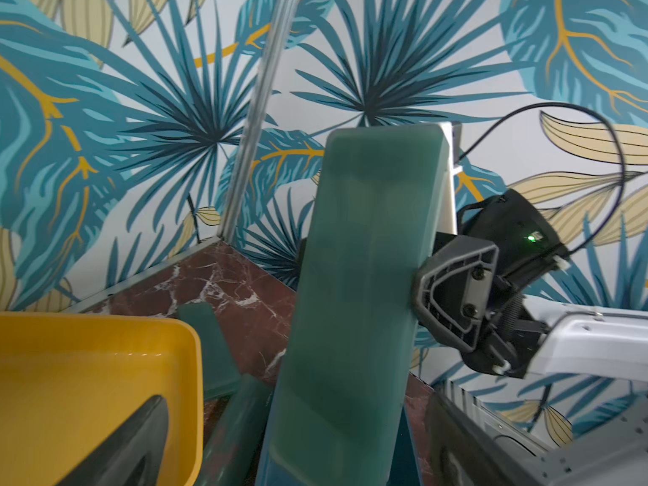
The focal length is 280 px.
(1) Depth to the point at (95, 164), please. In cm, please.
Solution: roughly 41.5 cm
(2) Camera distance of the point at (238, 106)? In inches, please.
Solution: roughly 26.2 in
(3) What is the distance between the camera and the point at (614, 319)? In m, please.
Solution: roughly 0.304 m
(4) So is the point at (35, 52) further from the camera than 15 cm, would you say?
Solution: yes
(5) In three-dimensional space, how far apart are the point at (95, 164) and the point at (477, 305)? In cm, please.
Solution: roughly 53.7 cm
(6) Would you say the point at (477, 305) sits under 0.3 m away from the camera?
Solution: yes
